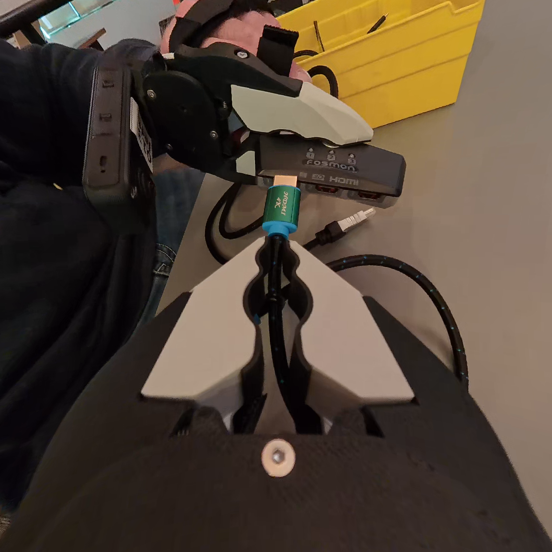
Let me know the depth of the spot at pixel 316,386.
70 millimetres
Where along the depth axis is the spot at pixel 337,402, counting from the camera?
67 millimetres
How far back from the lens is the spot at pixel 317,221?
288 millimetres
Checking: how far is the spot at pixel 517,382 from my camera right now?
162 millimetres
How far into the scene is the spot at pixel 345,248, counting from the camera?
257 millimetres
